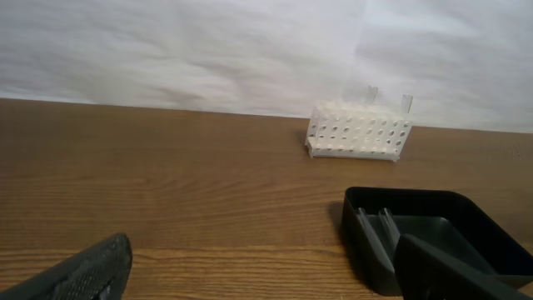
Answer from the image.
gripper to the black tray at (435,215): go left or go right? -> right
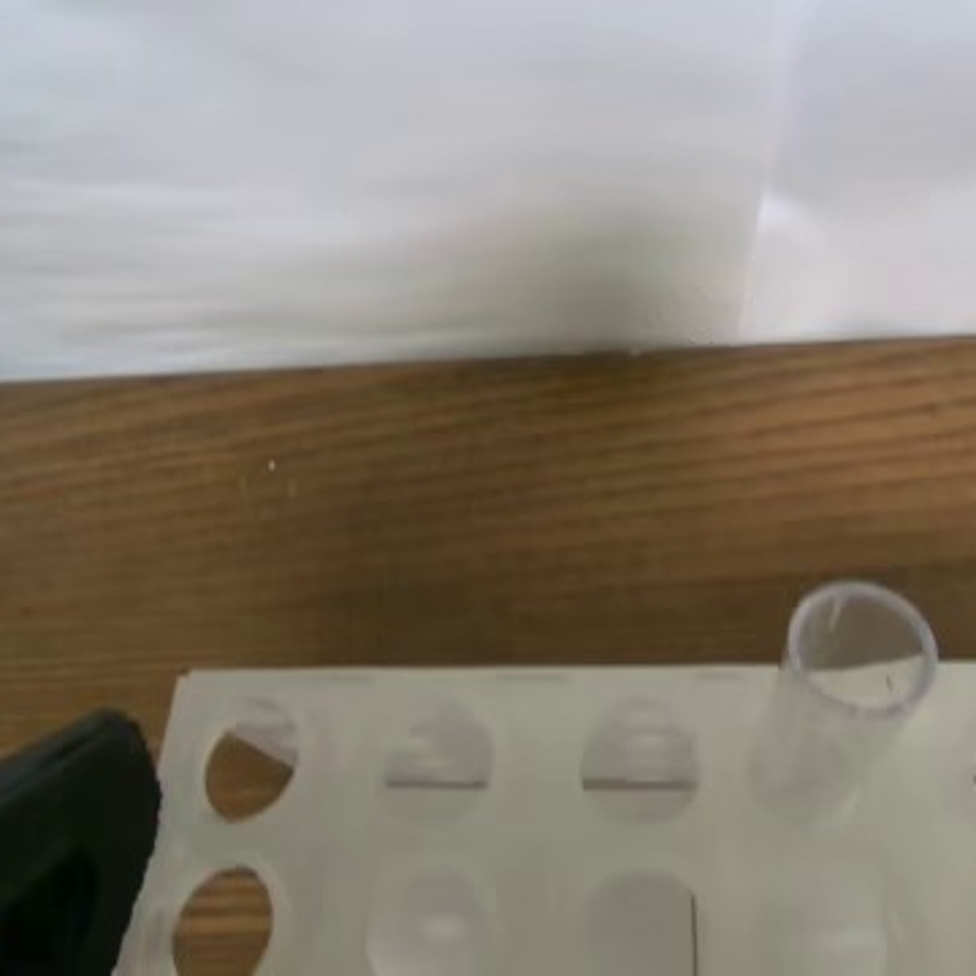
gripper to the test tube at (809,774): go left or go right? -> right
